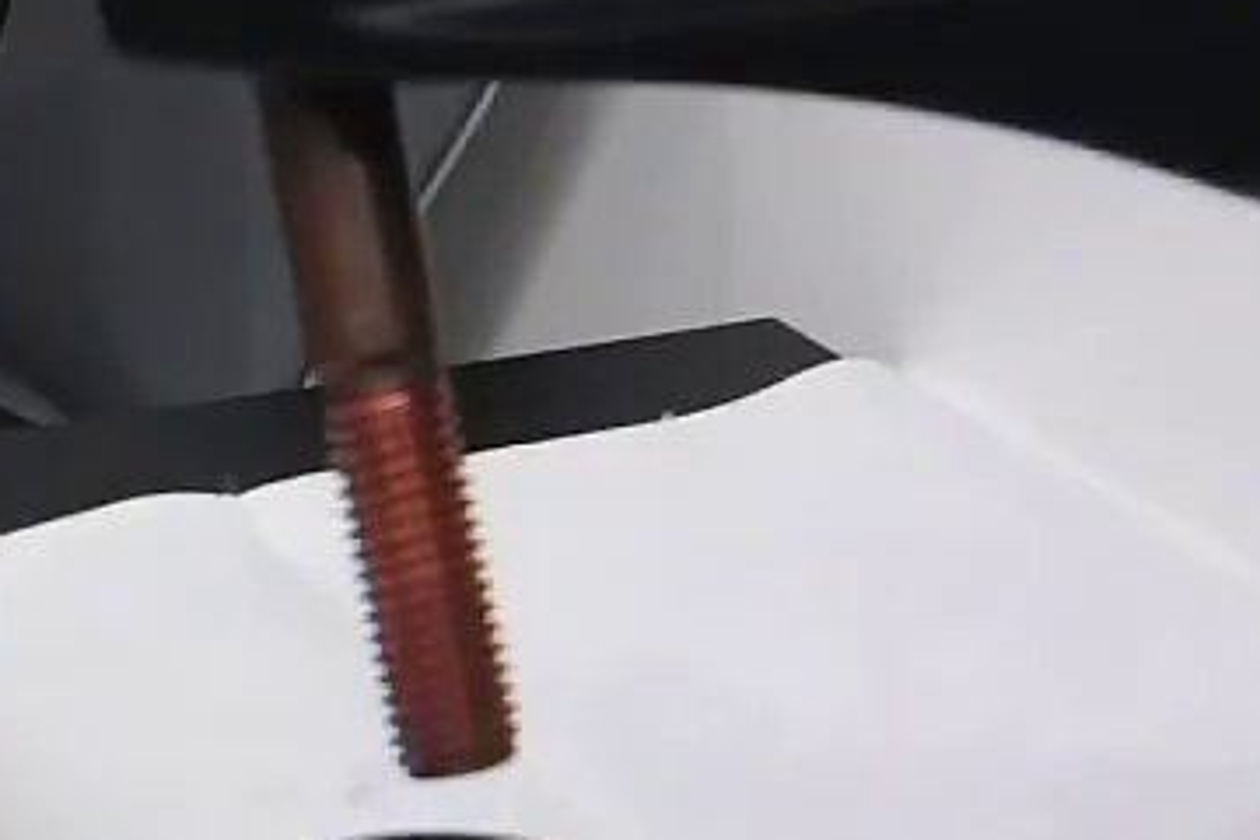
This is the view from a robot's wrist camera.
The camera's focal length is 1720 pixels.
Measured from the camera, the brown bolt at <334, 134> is 108 millimetres away.
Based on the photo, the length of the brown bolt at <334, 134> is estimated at 45 millimetres.
